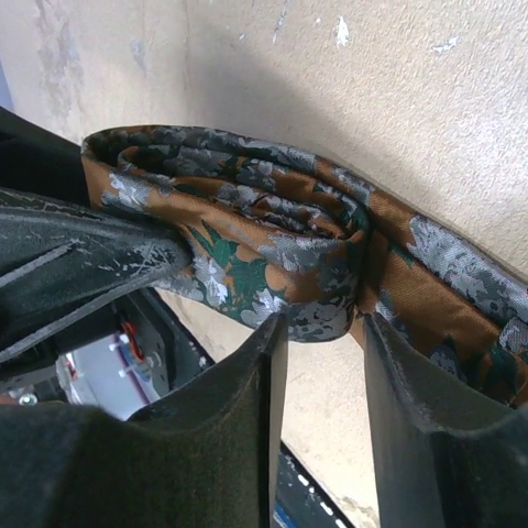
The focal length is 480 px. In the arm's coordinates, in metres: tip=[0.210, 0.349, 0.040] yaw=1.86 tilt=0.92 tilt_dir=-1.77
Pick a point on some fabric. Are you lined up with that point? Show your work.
Fabric: pixel (312, 248)
Where the gripper would land if lowered straight down: (329, 318)
Gap right in the image ≈ 0.000 m
Gap up in the image ≈ 0.026 m
Image right, in the arm's axes = (cos(yaw), sin(yaw)) = (cos(1.86), sin(1.86)) = (-0.285, 0.958)
Image up, in the arm's axes = (-sin(yaw), cos(yaw)) = (-0.958, -0.285)
Move = gap right × image right + gap up × image up = 0.000 × (-0.285, 0.958) + 0.026 × (-0.958, -0.285) = (-0.025, -0.007) m
Goal = tip + move = (0.210, 0.349) + (-0.025, -0.007) = (0.185, 0.342) m
Distance to move = √((-0.025)² + (-0.007)²) = 0.026 m
Lined up (within 0.02 m)? 0.026 ≥ 0.02, so no
